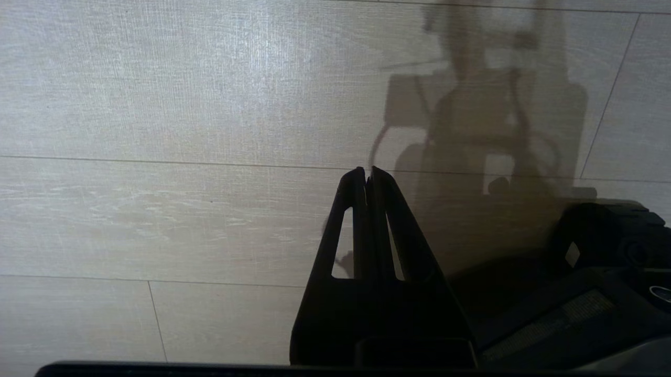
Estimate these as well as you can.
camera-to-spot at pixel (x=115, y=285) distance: 52.7 cm.
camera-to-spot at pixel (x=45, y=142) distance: 43.4 cm.
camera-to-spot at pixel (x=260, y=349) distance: 58.0 cm.
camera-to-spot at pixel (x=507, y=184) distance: 44.9 cm.
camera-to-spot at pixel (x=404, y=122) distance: 41.8 cm.
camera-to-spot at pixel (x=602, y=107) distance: 40.7 cm.
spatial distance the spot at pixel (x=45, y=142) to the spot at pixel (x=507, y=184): 59.9 cm.
